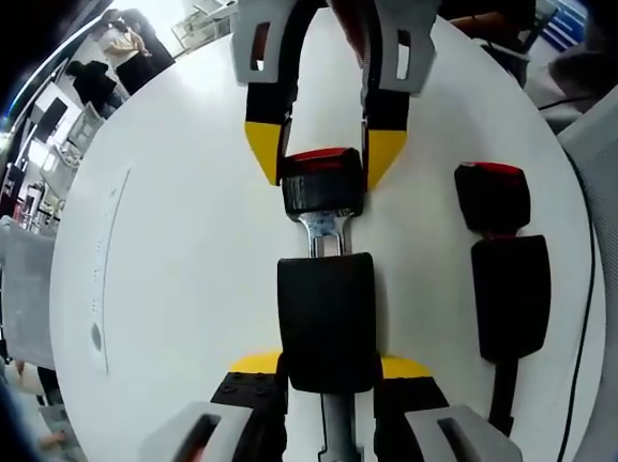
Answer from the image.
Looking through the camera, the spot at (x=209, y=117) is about 0.234 m away.
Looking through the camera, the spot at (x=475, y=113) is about 0.155 m away.
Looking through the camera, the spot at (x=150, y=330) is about 0.163 m away.
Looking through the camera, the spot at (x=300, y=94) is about 0.206 m away.
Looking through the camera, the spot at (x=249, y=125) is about 0.115 m away.
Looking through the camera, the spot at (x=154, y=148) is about 0.251 m away.
